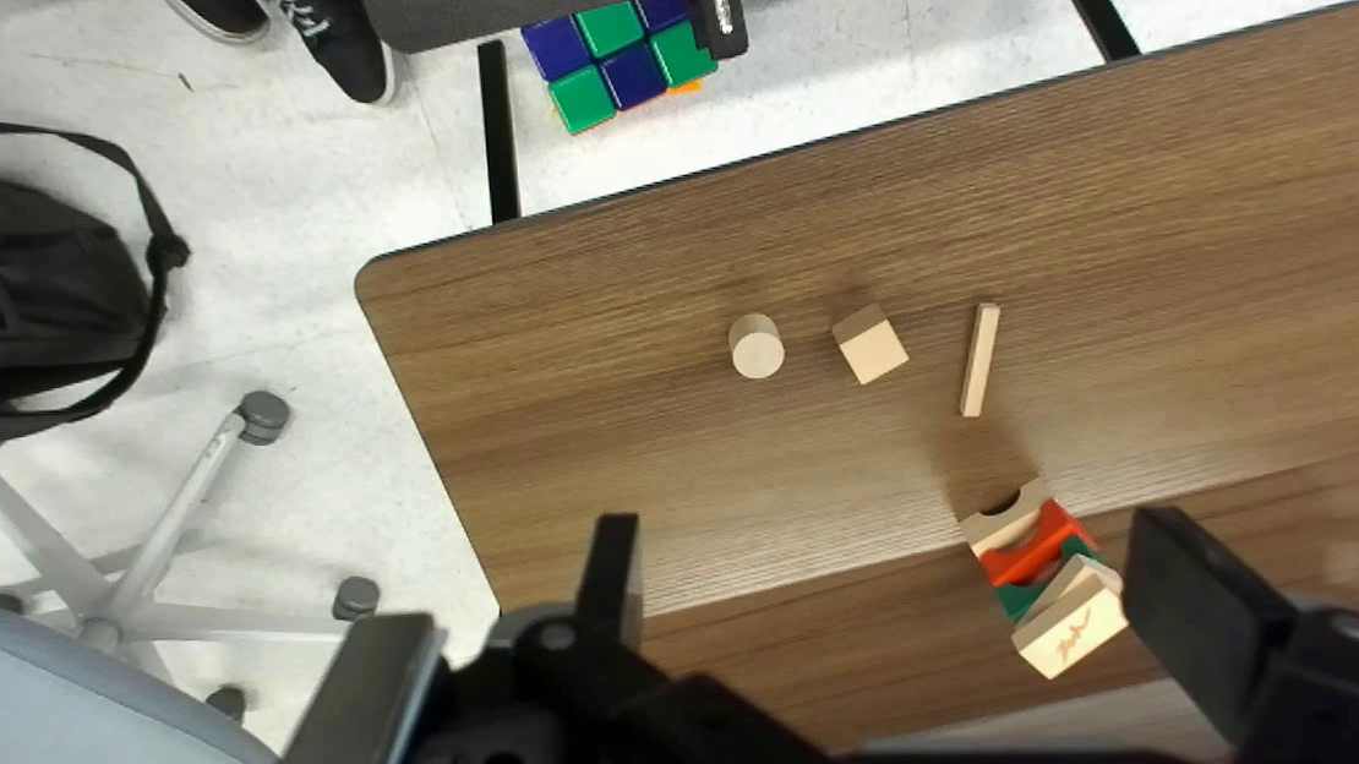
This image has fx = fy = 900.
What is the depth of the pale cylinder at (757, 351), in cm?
51.2
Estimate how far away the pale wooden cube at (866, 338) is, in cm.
51.8
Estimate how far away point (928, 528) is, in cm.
60.6
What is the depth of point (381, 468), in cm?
139.2
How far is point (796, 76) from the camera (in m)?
1.151
